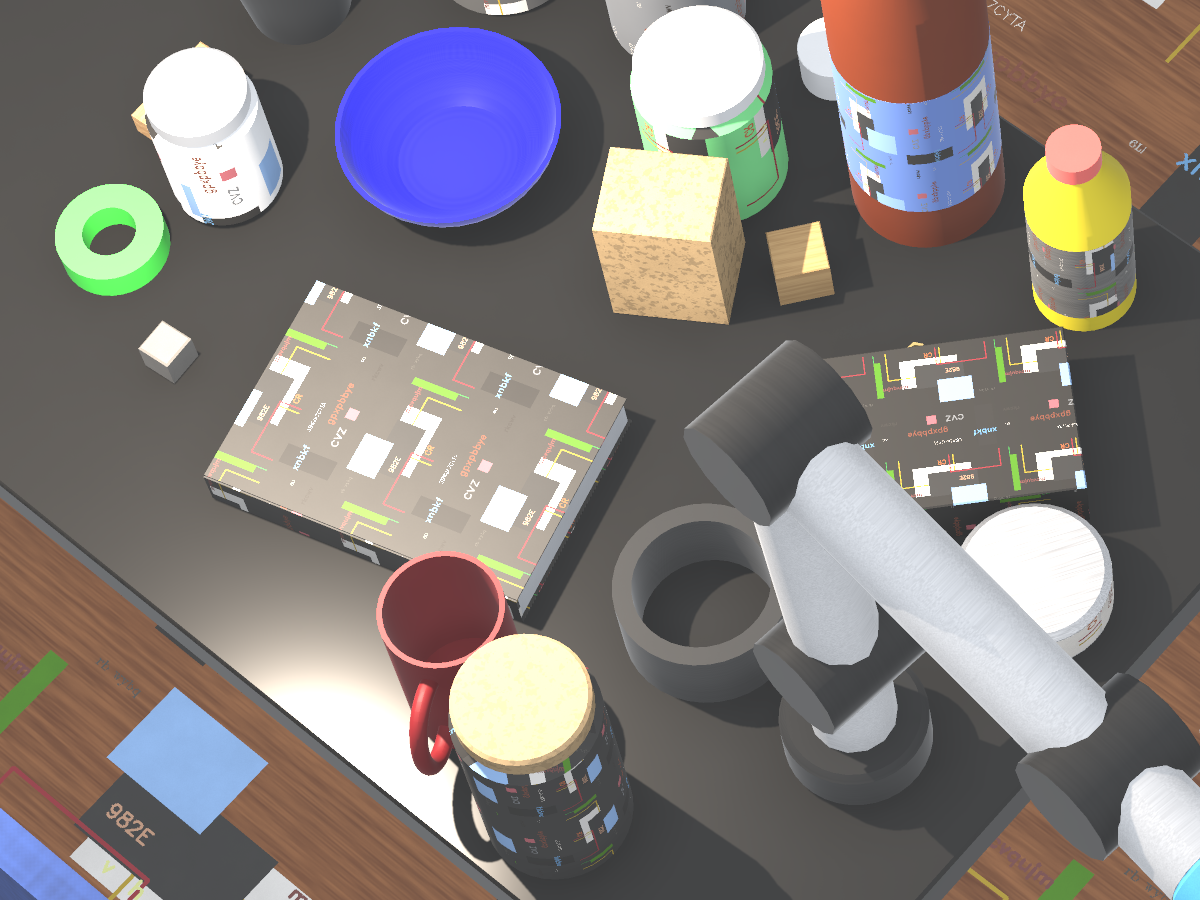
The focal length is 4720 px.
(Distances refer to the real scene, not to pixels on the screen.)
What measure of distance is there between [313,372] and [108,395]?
12.8cm

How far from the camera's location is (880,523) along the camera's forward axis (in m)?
2.24

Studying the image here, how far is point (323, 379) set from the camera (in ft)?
8.73

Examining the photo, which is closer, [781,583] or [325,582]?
[781,583]

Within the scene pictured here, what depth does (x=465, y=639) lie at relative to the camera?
2597 mm

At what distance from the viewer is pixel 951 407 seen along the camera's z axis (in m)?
2.58

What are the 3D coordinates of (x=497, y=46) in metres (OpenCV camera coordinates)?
(-0.060, -0.234, 2.737)

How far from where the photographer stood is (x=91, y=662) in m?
3.44

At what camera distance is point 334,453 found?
2637 mm

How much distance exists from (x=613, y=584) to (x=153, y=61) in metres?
0.48

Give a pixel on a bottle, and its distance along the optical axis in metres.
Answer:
(1080, 232), 2.547 metres

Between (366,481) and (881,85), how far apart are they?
365 mm

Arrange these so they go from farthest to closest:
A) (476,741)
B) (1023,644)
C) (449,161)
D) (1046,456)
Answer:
(449,161), (1046,456), (476,741), (1023,644)

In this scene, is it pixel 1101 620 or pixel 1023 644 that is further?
pixel 1101 620

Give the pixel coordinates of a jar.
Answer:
(212, 136)

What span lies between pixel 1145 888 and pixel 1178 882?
3.451 ft

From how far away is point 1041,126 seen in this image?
355.0 cm

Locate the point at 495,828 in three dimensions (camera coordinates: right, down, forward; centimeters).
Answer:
(-5.5, 20.0, 248.6)

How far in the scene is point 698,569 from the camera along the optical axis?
2603mm
